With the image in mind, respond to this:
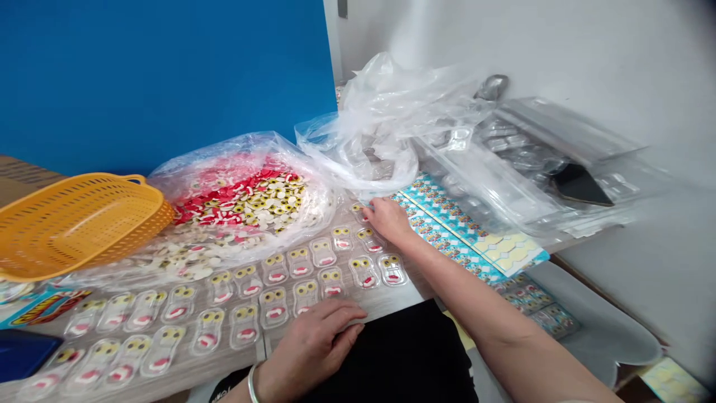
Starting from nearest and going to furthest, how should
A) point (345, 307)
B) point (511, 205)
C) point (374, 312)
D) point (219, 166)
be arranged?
point (345, 307)
point (374, 312)
point (511, 205)
point (219, 166)

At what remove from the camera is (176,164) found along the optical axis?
37.3 centimetres

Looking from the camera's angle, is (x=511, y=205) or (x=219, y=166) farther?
(x=219, y=166)

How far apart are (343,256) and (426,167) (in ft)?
1.266

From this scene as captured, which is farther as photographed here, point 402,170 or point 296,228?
point 402,170

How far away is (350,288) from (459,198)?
36.2cm

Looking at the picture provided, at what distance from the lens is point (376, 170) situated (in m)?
0.522

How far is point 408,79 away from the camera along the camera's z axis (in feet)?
1.332

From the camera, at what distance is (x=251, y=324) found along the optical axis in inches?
12.49

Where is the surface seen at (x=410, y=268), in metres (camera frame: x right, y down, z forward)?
(0.120, 0.187, 0.362)

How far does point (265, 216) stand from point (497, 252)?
0.539 meters

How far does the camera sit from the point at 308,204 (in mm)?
411

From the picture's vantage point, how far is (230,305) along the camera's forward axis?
330 mm

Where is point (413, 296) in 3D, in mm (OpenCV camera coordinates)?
(117, 241, 333)

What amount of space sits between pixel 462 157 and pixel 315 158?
356 millimetres

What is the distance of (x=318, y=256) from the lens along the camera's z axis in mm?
380

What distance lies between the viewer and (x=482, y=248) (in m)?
0.379

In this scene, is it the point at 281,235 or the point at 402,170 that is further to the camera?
the point at 402,170

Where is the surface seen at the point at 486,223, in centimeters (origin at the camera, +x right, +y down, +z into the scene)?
(29.4, 6.4, 38.1)

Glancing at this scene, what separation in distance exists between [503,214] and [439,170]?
0.194m

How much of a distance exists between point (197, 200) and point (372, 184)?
16.84 inches

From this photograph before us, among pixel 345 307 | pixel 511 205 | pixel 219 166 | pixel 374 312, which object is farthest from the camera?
pixel 219 166

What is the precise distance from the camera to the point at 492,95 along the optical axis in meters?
0.478
